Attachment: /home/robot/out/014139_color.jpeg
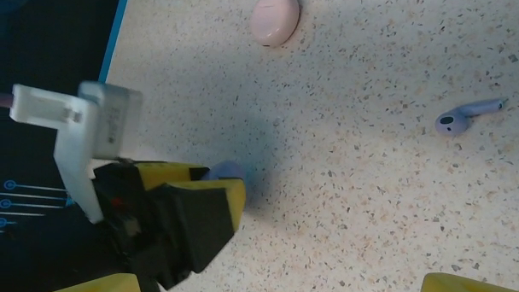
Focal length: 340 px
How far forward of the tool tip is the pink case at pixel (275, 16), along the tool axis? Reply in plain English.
Approx. 23.6 cm.
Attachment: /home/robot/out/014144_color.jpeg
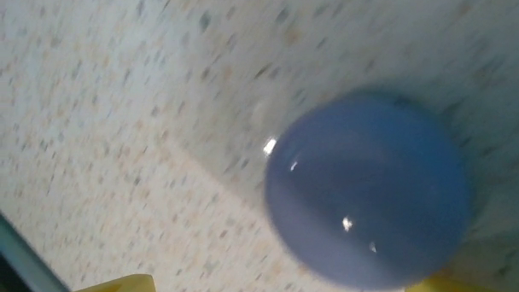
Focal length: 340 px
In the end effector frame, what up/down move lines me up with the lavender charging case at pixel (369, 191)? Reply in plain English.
Estimate: 3.2 cm up.
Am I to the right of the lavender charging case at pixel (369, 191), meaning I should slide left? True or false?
false
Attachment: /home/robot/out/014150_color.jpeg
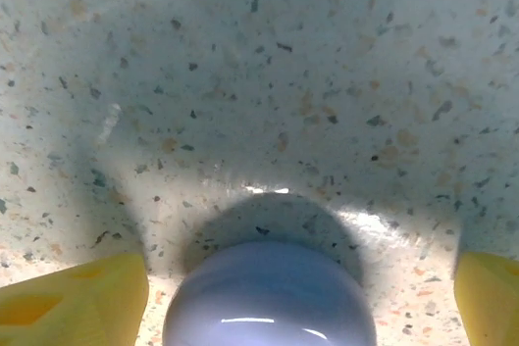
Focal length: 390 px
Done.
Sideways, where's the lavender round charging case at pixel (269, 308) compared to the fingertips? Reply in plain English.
For the lavender round charging case at pixel (269, 308): 0.7 cm to the left.
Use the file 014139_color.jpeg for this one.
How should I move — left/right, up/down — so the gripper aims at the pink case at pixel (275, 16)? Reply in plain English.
Needs 0.2 cm to the left and 6.1 cm up to point at the pink case at pixel (275, 16).
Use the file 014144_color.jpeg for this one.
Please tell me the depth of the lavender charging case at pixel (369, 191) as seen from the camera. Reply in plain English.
The lavender charging case at pixel (369, 191) sits about 7.9 cm away.
